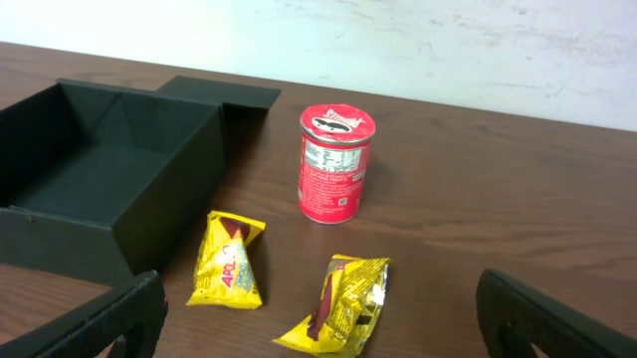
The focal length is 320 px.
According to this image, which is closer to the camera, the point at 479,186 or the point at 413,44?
the point at 479,186

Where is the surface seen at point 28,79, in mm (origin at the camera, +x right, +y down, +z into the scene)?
(-491, -168, 548)

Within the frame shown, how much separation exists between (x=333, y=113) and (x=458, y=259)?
0.599ft

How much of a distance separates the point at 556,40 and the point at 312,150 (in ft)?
1.600

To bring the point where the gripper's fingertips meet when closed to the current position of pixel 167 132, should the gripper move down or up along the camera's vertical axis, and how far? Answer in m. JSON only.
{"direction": "up", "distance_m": 0.086}

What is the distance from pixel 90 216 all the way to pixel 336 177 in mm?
244

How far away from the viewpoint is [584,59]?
51.5 cm

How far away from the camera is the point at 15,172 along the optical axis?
33.5cm

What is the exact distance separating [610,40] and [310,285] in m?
0.594

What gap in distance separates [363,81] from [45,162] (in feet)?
1.622

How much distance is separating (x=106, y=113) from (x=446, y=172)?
42.0 centimetres

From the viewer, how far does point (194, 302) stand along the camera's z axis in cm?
23.5

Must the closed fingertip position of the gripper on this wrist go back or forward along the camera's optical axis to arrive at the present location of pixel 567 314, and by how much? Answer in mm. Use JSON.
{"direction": "back", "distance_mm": 29}

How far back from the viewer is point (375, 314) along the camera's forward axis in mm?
254

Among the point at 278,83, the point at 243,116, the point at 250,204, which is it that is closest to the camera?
the point at 250,204

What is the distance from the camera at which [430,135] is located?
1.626 ft

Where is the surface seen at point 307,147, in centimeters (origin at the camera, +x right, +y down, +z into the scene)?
(-0.8, -2.6, 28.7)

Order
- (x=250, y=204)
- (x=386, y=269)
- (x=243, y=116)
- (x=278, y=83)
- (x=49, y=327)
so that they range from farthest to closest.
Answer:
(x=278, y=83) → (x=243, y=116) → (x=250, y=204) → (x=386, y=269) → (x=49, y=327)

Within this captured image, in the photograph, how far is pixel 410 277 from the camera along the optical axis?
28.8 cm

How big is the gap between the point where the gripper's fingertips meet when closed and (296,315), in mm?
175

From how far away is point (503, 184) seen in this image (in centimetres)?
40.8

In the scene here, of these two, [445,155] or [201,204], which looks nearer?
[201,204]

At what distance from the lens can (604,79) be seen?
1.722 feet

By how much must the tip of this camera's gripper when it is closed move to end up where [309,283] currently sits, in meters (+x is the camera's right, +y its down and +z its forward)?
(-0.005, 0.056, 0.181)

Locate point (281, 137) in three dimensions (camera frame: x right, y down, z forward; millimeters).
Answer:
(-49, -56, 459)

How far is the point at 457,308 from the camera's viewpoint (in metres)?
0.267

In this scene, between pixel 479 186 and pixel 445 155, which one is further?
pixel 445 155
